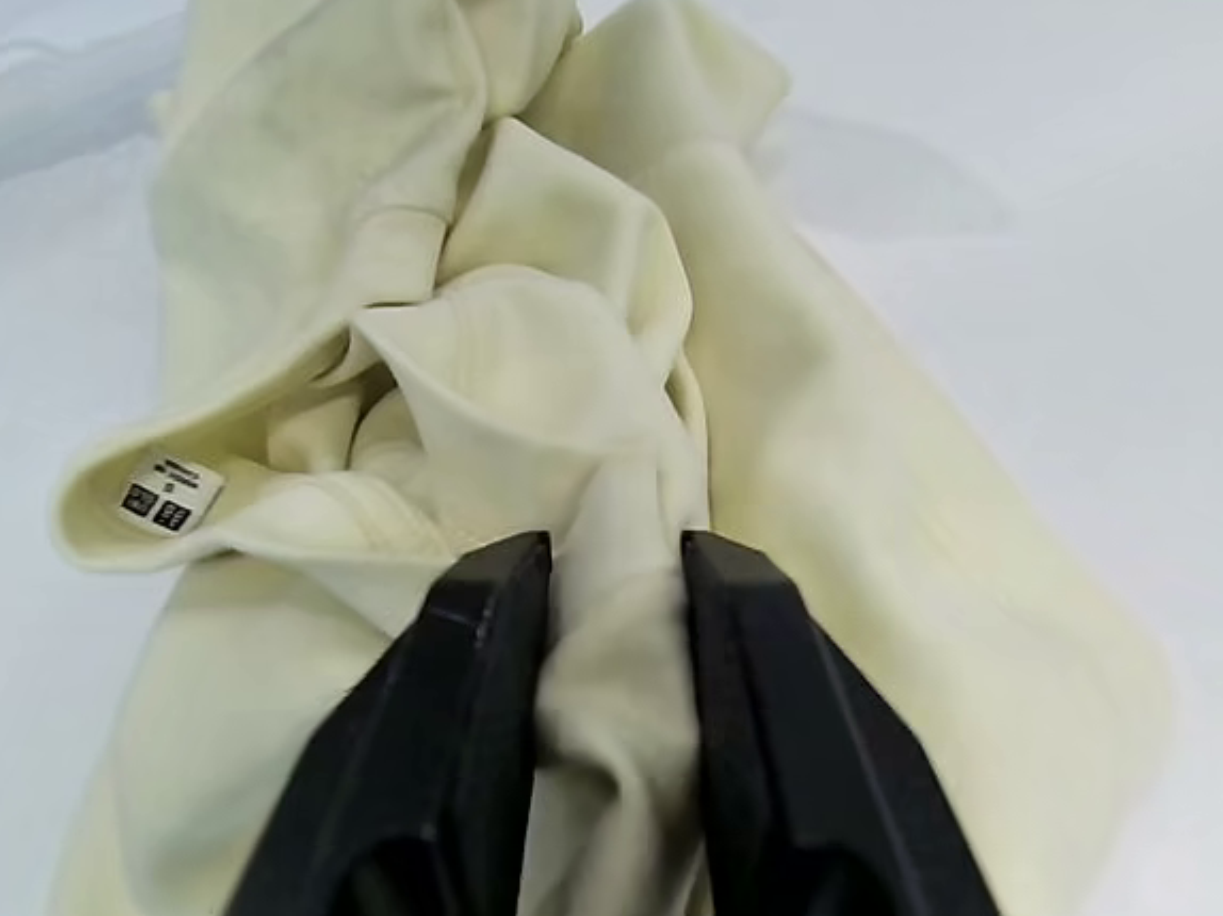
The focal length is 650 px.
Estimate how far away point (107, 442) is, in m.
0.110
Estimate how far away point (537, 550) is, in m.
0.090
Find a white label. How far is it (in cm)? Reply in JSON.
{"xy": [171, 495], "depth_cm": 11.8}
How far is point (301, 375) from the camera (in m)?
0.121
